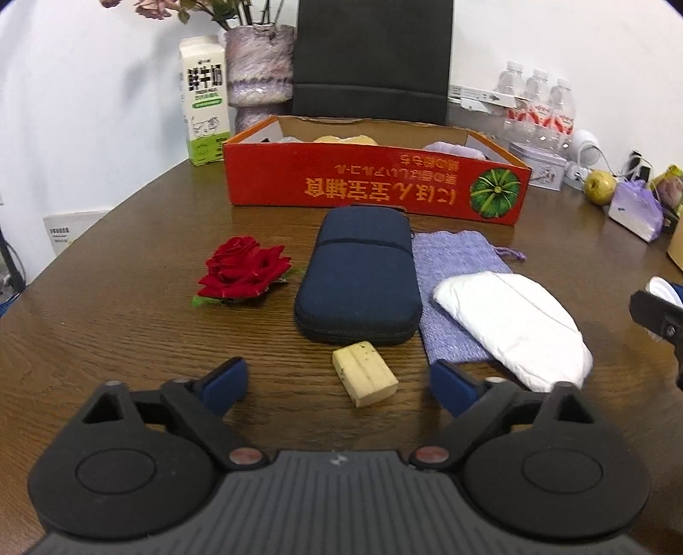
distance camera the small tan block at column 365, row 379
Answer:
About 0.148 m
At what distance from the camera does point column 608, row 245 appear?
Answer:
About 0.317 m
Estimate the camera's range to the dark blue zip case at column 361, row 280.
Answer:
About 0.188 m
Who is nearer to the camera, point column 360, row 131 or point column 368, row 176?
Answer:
Point column 368, row 176
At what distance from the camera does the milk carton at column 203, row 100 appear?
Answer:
About 0.429 m
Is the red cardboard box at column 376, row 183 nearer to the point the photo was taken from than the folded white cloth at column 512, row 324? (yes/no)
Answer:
No
